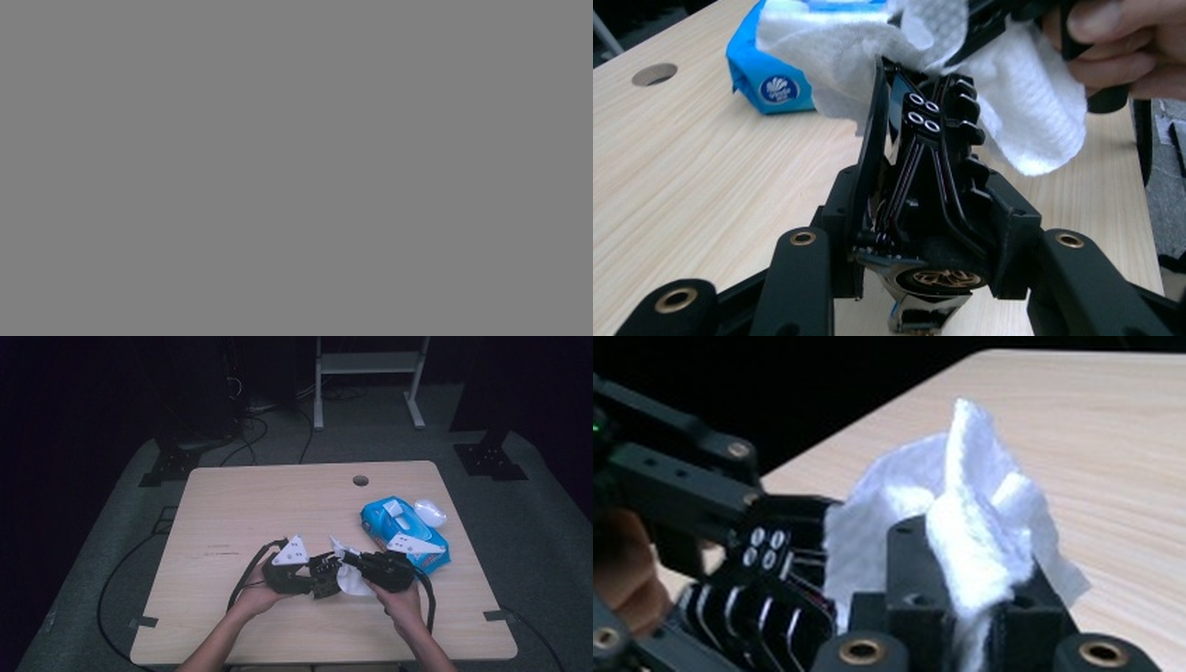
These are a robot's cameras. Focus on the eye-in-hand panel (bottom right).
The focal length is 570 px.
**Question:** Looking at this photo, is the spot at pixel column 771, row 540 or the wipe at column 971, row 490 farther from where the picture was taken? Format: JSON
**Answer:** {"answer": "spot at pixel column 771, row 540"}

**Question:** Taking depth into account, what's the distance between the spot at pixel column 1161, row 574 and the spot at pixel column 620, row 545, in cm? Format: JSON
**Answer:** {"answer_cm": 25.0}

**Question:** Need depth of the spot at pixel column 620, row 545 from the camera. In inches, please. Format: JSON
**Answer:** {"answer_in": 7.3}

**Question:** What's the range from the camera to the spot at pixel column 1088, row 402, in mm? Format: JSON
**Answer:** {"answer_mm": 484}

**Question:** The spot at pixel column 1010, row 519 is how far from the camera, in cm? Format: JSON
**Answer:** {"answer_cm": 10.4}

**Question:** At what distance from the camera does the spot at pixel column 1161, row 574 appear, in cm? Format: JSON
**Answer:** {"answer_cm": 28.7}

